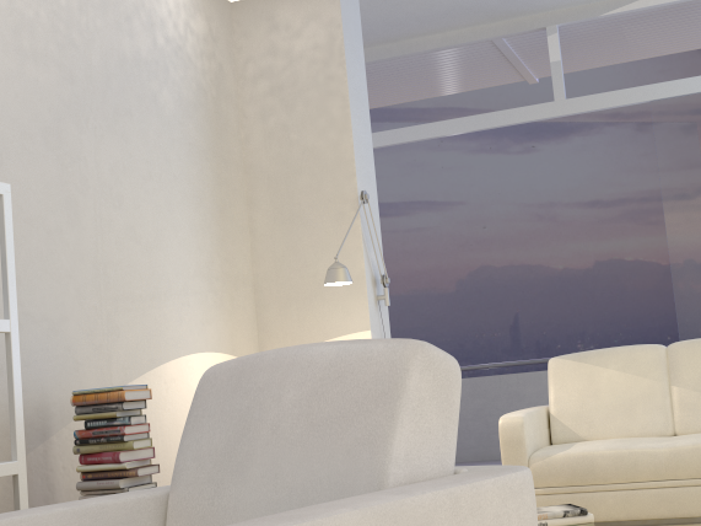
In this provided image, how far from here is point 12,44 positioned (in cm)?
460

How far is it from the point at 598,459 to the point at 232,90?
307 centimetres

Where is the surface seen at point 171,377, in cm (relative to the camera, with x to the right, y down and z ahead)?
(-89, 57, 547)

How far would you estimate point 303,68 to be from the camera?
6490 mm

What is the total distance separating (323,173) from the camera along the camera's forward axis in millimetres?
6391

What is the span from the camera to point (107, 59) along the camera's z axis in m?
5.28

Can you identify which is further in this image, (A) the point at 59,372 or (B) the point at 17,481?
(A) the point at 59,372

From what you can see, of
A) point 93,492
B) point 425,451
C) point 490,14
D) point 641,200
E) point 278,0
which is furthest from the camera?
point 641,200

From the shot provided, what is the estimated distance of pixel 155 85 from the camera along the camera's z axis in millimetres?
5689

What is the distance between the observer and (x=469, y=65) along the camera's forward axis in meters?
9.60

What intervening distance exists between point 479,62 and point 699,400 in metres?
4.71

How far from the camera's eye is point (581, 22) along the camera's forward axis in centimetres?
859

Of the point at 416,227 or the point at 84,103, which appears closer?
the point at 84,103

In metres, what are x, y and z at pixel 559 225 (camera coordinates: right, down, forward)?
(2.71, -0.49, 14.06)

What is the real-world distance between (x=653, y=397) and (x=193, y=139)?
111 inches

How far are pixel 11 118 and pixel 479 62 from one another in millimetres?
5696

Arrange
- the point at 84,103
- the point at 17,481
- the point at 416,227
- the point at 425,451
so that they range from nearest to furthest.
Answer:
1. the point at 425,451
2. the point at 17,481
3. the point at 84,103
4. the point at 416,227

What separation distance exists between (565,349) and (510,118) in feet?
19.1

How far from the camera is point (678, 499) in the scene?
501 centimetres

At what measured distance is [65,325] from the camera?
4.70m

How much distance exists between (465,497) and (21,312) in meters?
2.98

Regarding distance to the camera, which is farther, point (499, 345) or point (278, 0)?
point (499, 345)

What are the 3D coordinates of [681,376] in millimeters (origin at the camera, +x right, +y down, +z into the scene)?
(1728, 592, 5633)
